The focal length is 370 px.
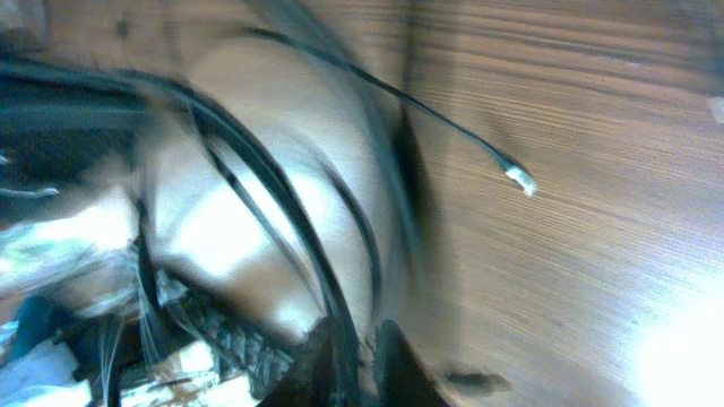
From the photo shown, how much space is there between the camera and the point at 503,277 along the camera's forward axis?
270mm

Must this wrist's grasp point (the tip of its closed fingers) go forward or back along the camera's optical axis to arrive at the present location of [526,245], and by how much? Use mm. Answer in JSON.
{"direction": "forward", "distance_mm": 160}

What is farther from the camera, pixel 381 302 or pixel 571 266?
pixel 381 302

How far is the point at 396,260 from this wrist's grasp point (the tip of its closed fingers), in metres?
0.229

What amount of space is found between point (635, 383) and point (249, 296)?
1.277 ft

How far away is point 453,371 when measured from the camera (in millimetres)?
314

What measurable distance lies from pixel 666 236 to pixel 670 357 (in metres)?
0.077

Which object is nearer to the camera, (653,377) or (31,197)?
(31,197)

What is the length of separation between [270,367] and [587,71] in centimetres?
41.6

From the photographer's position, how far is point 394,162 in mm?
300

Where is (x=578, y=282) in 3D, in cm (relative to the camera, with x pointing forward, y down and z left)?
(24.1, 5.3, -14.6)

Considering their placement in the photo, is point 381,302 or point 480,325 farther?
point 381,302

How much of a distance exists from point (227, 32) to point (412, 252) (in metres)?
0.289

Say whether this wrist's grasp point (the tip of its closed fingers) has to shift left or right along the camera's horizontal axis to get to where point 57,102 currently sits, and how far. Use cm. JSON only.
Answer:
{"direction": "left", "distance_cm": 10.6}

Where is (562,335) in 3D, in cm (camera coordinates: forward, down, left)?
(25.5, 9.3, -14.3)

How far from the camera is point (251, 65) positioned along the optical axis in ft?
1.199

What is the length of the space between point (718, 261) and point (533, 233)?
9.3cm

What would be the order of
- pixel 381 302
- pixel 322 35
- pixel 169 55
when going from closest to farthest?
pixel 322 35
pixel 381 302
pixel 169 55

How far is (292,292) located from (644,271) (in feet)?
1.043

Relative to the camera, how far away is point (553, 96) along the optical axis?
22.5 cm

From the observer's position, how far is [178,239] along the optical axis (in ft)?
1.743

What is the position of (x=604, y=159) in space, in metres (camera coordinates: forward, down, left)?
(0.218, -0.026, -0.147)

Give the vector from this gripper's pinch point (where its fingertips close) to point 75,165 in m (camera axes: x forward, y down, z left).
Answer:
(0.052, -0.050, 0.114)

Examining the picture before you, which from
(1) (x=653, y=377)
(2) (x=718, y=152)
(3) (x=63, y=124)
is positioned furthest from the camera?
(1) (x=653, y=377)

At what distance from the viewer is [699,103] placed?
189 mm

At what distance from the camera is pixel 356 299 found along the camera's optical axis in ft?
1.175

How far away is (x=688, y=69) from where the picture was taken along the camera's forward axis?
7.40 inches
